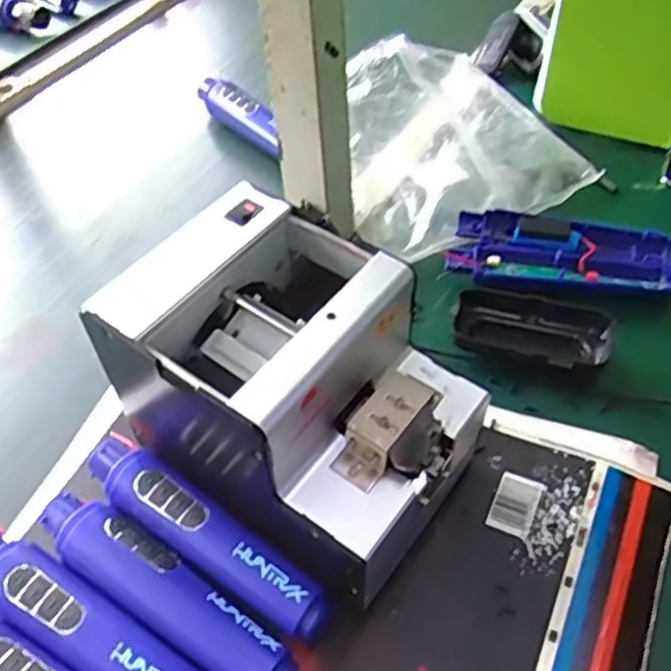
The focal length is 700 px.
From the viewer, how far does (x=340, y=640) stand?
1.248 feet

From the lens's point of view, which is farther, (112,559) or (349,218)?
(349,218)

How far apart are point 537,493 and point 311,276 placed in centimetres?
19.5

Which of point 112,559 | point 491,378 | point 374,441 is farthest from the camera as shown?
point 491,378

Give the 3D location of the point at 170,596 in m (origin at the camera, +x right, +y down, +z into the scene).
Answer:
(-0.089, 0.141, 0.377)

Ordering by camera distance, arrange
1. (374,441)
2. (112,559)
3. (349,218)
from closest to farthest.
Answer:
(374,441) → (112,559) → (349,218)

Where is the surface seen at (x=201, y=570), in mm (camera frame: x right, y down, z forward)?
(-76, 132, 392)

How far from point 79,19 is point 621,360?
771 mm

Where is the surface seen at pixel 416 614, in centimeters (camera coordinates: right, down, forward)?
(4.6, 15.7, 39.3)

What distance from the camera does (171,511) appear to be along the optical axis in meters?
0.405

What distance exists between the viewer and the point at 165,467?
423 millimetres

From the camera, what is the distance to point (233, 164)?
700 mm

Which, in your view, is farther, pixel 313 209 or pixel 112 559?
pixel 313 209

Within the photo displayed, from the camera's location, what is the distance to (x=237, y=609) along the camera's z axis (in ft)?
1.222

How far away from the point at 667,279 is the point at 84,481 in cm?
43.6

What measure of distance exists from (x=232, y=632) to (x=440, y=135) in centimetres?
43.1

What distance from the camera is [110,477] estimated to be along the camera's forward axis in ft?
1.403

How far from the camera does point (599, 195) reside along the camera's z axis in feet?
1.986

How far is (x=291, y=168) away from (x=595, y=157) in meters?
0.279

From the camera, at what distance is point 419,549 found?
411 mm

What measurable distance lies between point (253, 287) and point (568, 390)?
0.751ft

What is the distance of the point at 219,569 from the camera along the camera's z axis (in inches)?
15.29
